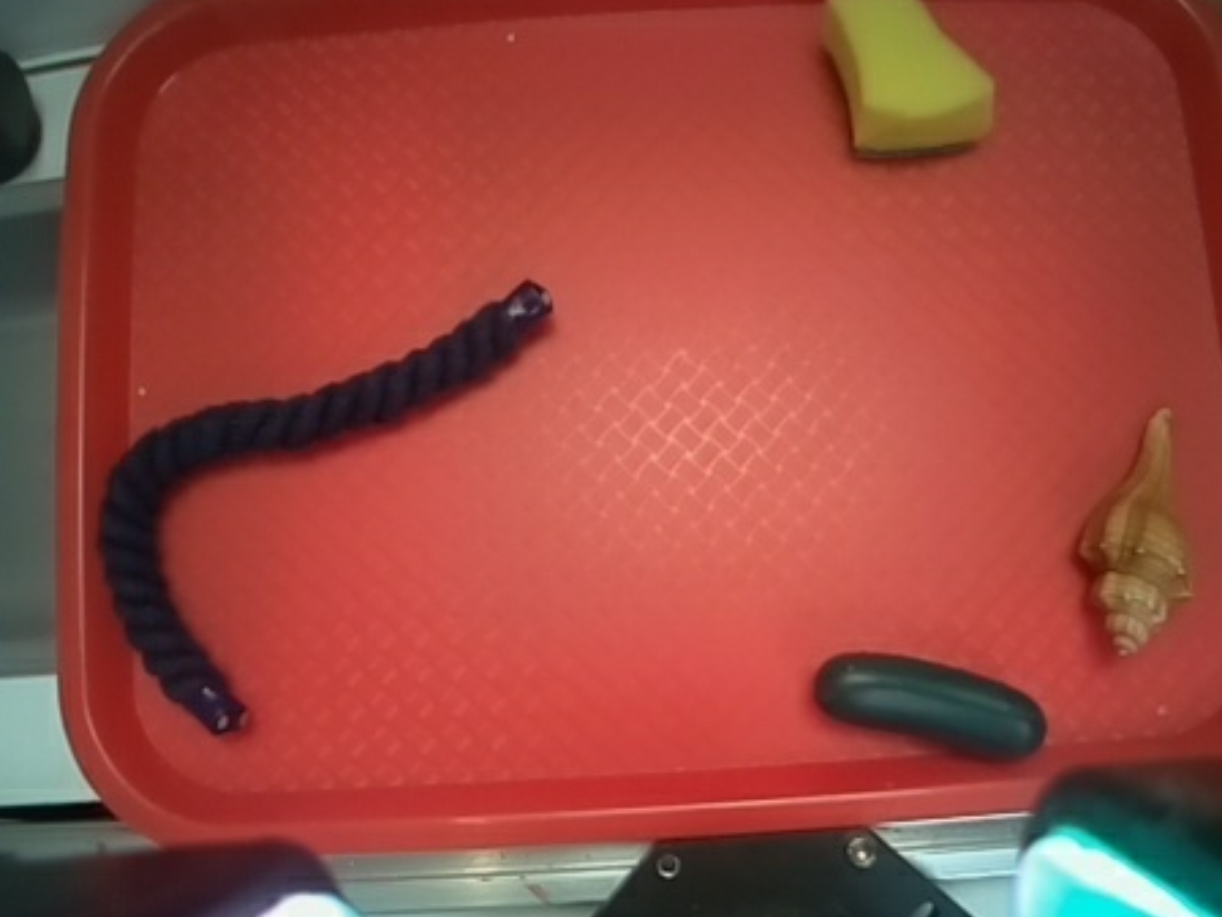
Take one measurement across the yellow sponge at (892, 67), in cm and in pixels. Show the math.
Actual size ≈ 4.1 cm
Endpoints: (841, 82), (962, 49)
Size in the image = √((962 - 841)² + (82 - 49)²) = 125 px
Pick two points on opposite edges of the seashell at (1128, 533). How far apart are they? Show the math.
Actual size ≈ 3.2 cm
Endpoints: (1080, 540), (1182, 527)
Size in the image = √((1182 - 1080)² + (540 - 527)²) = 103 px
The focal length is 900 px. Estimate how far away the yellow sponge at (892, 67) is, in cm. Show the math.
Depth = focal length · actual size / size in the image = 900 · 4.1 / 125 = 29.5 cm
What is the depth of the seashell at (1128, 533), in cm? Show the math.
Depth = focal length · actual size / size in the image = 900 · 3.2 / 103 = 28.0 cm
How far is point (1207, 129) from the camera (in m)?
0.296
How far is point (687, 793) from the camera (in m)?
0.271
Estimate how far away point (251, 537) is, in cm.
28.3
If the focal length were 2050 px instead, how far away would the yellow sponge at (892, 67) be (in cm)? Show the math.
Depth = focal length · actual size / size in the image = 2050 · 4.1 / 125 = 67.2 cm
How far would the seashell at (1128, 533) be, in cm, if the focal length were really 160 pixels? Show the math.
Depth = focal length · actual size / size in the image = 160 · 3.2 / 103 = 5.0 cm
